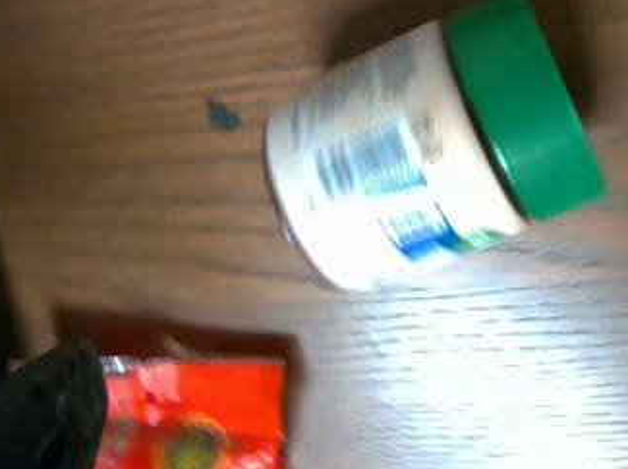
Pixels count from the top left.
> how far apart the green lid at (513,85) and the jar at (431,153)
Use cm.
Around 2.6cm.
> Am I right that the green lid is wider than 0.9cm? Answer yes or no.
Yes.
> How long is the green lid, measured along its longest visible side (cm)?
Around 5.7cm.
> How much distance separates the camera from the green lid (cm)?
Around 15.4cm.
> Planning a pinch grasp: is the jar narrower than the 4cm finger gap? Answer yes or no.
No.
